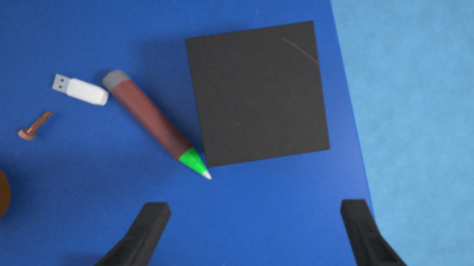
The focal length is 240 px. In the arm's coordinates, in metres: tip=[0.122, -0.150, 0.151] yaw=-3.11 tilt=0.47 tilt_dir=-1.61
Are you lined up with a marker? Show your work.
Marker: pixel (154, 120)
Where the gripper would land: (260, 170)
Error right in the image: about -0.077 m
Error up in the image: about 0.041 m
Image right, in the arm's axes = (cos(yaw), sin(yaw)) = (cos(-3.11), sin(-3.11)) = (-1.000, -0.032)
Image up, in the arm's axes = (-sin(yaw), cos(yaw)) = (0.032, -1.000)
Move = error right * image right + error up * image up = -0.077 * (-1.000, -0.032) + 0.041 * (0.032, -1.000) = (0.078, -0.039) m
Target = tip + move = (0.122, -0.150) + (0.078, -0.039) = (0.200, -0.189) m
Length of the move = sqrt(0.078^2 + (-0.039)^2) = 0.087 m
Lined up (within 0.02 m)? 0.087 >= 0.02, so no
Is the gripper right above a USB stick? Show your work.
USB stick: pixel (80, 89)
Where the gripper would land: (260, 170)
Error right in the image: about -0.135 m
Error up in the image: about 0.066 m
Image right, in the arm's axes = (cos(yaw), sin(yaw)) = (cos(-3.11), sin(-3.11)) = (-1.000, -0.032)
Image up, in the arm's axes = (-sin(yaw), cos(yaw)) = (0.032, -1.000)
Move = error right * image right + error up * image up = -0.135 * (-1.000, -0.032) + 0.066 * (0.032, -1.000) = (0.137, -0.062) m
Target = tip + move = (0.122, -0.150) + (0.137, -0.062) = (0.259, -0.212) m
Length of the move = sqrt(0.137^2 + (-0.062)^2) = 0.150 m
Lined up (within 0.02 m)? 0.150 >= 0.02, so no
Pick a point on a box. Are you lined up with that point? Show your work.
Box: pixel (259, 93)
Where the gripper would land: (260, 170)
Error right in the image: about 0.002 m
Error up in the image: about 0.056 m
Image right, in the arm's axes = (cos(yaw), sin(yaw)) = (cos(-3.11), sin(-3.11)) = (-1.000, -0.032)
Image up, in the arm's axes = (-sin(yaw), cos(yaw)) = (0.032, -1.000)
Move = error right * image right + error up * image up = 0.002 * (-1.000, -0.032) + 0.056 * (0.032, -1.000) = (0.000, -0.056) m
Target = tip + move = (0.122, -0.150) + (0.000, -0.056) = (0.122, -0.206) m
Length of the move = sqrt(0.000^2 + (-0.056)^2) = 0.056 m
Lined up (within 0.02 m)? 0.056 >= 0.02, so no
